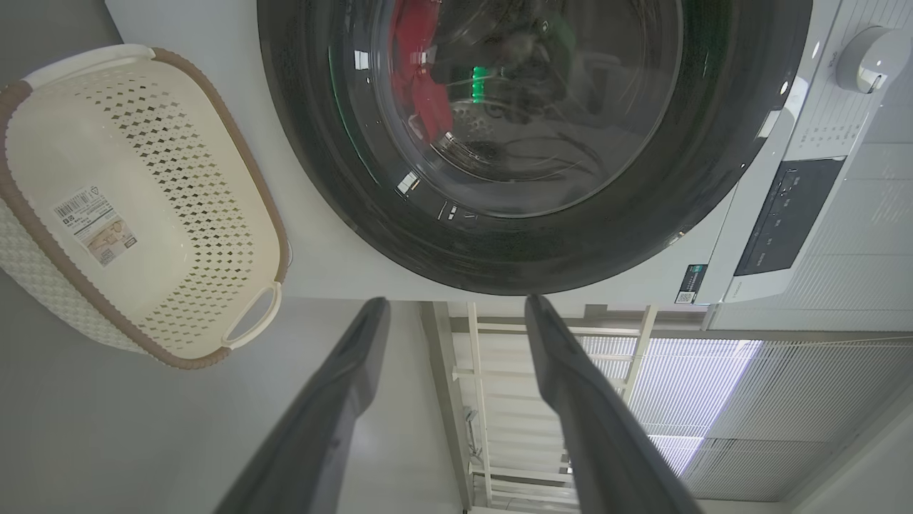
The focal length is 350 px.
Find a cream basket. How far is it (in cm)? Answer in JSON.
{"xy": [144, 247], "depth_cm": 43.0}
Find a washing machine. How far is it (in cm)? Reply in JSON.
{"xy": [585, 150], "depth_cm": 41.0}
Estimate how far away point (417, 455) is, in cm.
156.2
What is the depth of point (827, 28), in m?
0.293
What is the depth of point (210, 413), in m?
0.532
